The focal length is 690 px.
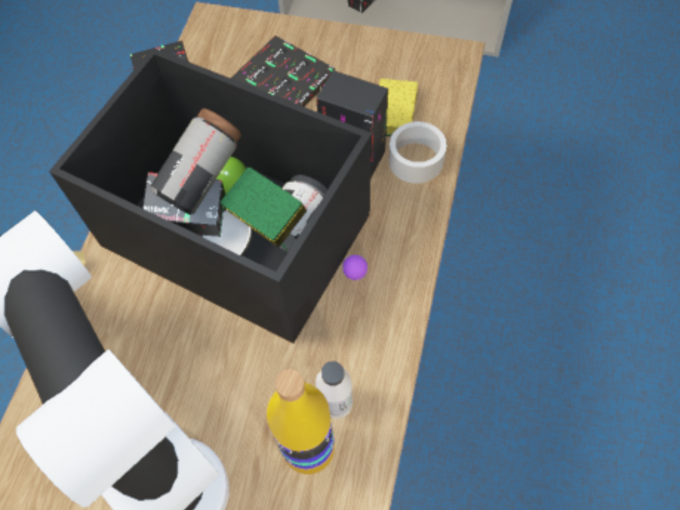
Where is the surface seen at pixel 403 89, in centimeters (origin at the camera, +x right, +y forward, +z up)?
(11.3, 125.4, 29.6)

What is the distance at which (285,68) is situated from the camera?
130.1cm

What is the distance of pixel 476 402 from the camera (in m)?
1.790

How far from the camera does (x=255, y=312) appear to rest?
3.364ft

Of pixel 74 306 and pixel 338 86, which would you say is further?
pixel 338 86

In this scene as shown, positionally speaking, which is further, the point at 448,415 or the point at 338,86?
the point at 448,415

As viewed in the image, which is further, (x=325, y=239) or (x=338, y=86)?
(x=338, y=86)

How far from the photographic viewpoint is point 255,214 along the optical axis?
1037mm

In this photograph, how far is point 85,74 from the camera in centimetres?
236.0

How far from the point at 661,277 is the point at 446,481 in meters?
0.822

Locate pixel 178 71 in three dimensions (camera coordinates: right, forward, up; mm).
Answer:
(-252, 1068, 285)

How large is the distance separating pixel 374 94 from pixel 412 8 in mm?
1497

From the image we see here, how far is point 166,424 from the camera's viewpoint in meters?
0.684

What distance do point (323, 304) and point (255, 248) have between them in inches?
6.02

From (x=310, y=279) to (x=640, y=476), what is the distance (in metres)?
1.147

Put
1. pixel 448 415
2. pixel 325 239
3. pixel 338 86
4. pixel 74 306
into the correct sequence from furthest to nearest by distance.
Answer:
pixel 448 415 → pixel 338 86 → pixel 325 239 → pixel 74 306

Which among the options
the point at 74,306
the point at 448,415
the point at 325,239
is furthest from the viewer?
the point at 448,415

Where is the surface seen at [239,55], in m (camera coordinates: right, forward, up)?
(-0.197, 1.349, 0.390)

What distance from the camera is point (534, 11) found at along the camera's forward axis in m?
2.428

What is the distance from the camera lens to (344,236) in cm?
107.4

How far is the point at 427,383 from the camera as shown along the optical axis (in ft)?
5.961

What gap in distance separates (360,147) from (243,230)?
27.1 centimetres

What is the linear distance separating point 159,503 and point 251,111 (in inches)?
22.83
